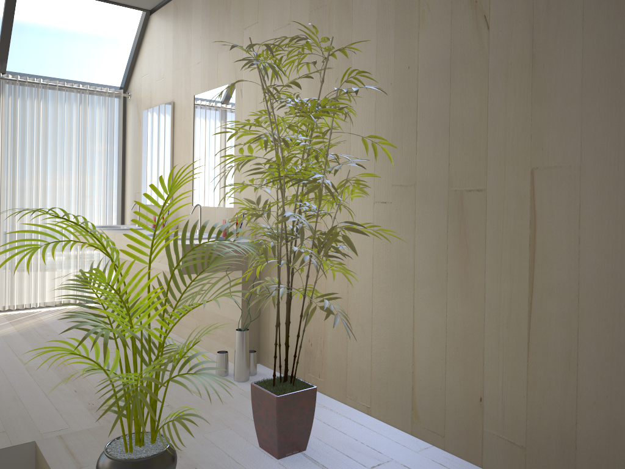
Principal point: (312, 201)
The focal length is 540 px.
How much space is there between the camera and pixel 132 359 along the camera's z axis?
346cm

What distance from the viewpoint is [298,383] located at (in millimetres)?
2268

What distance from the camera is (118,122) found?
5.34 m

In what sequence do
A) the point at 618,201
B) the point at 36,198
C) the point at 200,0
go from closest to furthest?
the point at 618,201
the point at 200,0
the point at 36,198

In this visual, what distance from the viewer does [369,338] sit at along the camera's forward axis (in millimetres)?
2630

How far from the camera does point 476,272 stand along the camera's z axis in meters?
2.15

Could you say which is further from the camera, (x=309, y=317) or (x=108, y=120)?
(x=108, y=120)

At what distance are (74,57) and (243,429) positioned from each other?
46.5 ft

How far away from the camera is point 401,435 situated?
2.40 meters

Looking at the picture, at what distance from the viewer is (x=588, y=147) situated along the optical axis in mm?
1809

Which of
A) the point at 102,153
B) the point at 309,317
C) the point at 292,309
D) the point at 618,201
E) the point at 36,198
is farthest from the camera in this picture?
the point at 102,153

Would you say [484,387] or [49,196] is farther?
[49,196]

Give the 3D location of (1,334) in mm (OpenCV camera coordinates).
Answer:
(-2328, 990, 4044)

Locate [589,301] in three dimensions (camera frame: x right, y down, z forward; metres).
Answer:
(0.92, 0.33, 1.80)

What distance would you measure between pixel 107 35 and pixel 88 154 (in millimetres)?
10850

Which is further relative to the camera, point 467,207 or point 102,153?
point 102,153

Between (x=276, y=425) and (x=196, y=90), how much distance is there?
280 cm

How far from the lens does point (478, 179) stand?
215 centimetres

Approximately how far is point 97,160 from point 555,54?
14.6 feet

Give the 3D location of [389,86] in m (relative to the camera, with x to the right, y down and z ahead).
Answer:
(0.36, -0.54, 2.54)

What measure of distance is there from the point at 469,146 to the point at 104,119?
4115mm

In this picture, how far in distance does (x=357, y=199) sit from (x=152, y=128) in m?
2.77

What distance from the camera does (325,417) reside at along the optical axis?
259 cm
